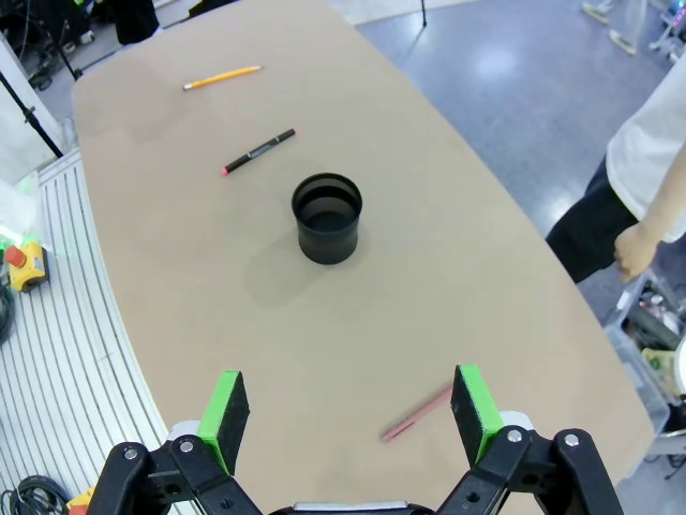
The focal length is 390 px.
**Question:** What is the distance between the camera and the surface at x=368, y=30?
(A) 3896 millimeters (B) 2075 millimeters (C) 1105 millimeters (D) 7318 millimeters
**Answer:** B

**Question:** What distance separates the surface at x=341, y=34 from the camera?
(A) 703 millimeters (B) 2999 millimeters (C) 1452 millimeters
**Answer:** A

**Question:** How far does the surface at x=265, y=165 lie from the point of view of this shot?
(A) 271 millimeters (B) 582 millimeters (C) 1247 millimeters (D) 2673 millimeters
**Answer:** B

**Question:** Does the surface at x=543, y=97 sit beyond the 1300 millimeters mark from the camera?
(A) No (B) Yes
**Answer:** B

